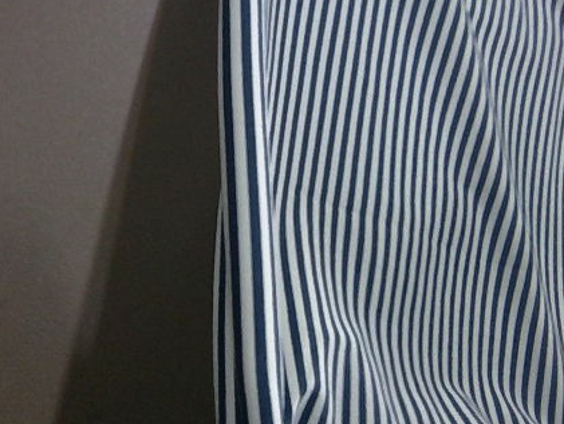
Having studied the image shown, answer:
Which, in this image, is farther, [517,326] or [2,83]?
[517,326]

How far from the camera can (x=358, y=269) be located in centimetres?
26.3

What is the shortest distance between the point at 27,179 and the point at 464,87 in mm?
202

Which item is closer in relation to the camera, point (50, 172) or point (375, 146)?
point (50, 172)

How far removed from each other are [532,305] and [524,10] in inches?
5.96

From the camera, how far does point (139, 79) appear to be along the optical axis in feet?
0.726

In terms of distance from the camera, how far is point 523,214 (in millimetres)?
307

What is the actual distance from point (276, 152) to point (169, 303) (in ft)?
0.246

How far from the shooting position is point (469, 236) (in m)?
0.288

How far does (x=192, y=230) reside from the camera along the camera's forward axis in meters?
0.231

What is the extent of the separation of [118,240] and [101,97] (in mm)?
50

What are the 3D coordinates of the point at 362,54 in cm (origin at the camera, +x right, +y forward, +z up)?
(3.4, 27.2, 6.8)

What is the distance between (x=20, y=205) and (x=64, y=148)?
0.96 inches

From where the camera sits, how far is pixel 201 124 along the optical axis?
23.6cm

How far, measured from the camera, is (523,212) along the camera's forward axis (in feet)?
1.010

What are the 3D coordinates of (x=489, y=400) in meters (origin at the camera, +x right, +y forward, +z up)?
(0.090, 0.279, -0.082)

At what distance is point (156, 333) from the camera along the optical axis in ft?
0.718

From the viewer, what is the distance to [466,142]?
0.295 m

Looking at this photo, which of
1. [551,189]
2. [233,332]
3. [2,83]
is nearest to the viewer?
[233,332]

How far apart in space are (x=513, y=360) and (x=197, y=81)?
0.613 ft

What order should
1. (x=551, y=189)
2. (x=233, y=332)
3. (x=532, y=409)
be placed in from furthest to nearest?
(x=551, y=189) > (x=532, y=409) > (x=233, y=332)

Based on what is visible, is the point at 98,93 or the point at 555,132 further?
the point at 555,132

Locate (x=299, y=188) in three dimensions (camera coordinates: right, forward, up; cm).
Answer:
(0.7, 25.6, 1.0)
